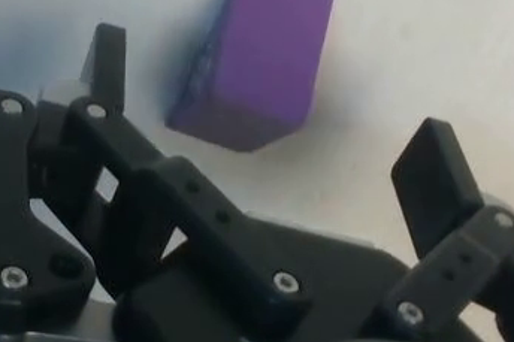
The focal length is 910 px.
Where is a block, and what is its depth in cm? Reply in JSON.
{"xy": [253, 56], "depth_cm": 25.5}
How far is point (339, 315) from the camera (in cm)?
14.1
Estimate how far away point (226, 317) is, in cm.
14.2
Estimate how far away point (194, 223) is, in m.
0.152
